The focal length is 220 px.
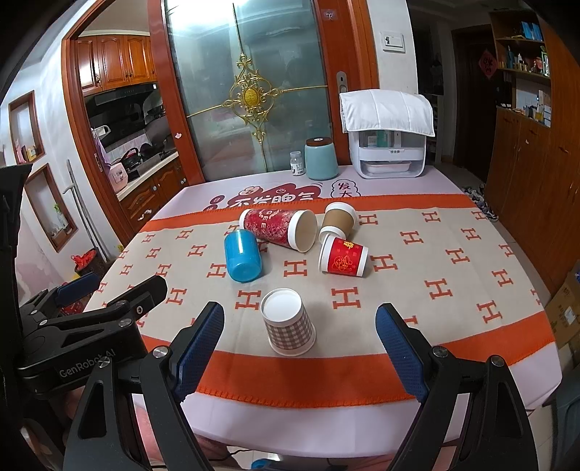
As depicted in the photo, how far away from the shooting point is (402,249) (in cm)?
43.6

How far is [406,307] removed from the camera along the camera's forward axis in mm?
331

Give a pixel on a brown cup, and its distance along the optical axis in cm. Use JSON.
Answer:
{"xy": [336, 221], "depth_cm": 44.8}

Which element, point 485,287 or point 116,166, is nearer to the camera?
point 485,287

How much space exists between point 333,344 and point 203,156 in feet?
3.159

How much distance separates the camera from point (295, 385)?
0.266 meters

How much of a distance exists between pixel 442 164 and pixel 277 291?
3515 millimetres

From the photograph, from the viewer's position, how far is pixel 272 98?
72.2cm

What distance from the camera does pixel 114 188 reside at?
1.195 m

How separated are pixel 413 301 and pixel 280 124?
2.631ft

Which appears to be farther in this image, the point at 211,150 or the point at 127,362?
the point at 211,150

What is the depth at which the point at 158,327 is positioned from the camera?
14.25 inches

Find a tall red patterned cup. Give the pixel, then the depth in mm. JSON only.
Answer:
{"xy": [279, 228], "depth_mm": 443}

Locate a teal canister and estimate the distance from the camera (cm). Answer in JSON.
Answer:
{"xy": [320, 159], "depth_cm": 69.9}

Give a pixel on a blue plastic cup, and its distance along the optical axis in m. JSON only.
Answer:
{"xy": [241, 256], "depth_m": 0.409}

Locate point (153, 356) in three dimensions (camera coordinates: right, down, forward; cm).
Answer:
(-6.1, 4.5, 7.0)

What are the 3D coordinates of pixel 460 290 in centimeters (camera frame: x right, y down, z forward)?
(29.7, 7.7, 33.0)

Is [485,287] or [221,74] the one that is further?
[221,74]

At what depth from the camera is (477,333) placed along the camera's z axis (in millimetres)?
258

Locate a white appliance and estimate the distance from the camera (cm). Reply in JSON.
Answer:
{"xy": [386, 152], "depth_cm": 62.6}

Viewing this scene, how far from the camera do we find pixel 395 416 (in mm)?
207

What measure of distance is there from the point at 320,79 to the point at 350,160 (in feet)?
1.163

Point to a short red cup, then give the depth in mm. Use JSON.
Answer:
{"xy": [343, 258], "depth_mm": 372}
